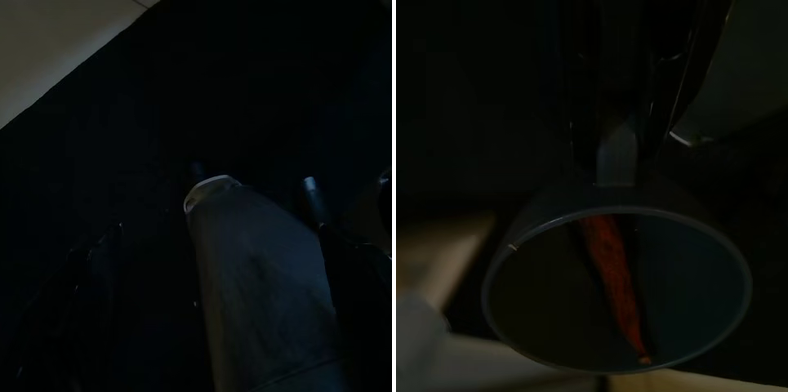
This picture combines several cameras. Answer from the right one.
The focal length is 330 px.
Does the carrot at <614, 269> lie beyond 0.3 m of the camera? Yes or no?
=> no
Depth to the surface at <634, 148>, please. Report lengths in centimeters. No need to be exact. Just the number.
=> 8
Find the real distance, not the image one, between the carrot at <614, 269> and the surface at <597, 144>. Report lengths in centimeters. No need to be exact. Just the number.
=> 8
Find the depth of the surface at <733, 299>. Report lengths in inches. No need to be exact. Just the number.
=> 4
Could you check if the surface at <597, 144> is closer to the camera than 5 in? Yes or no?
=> yes
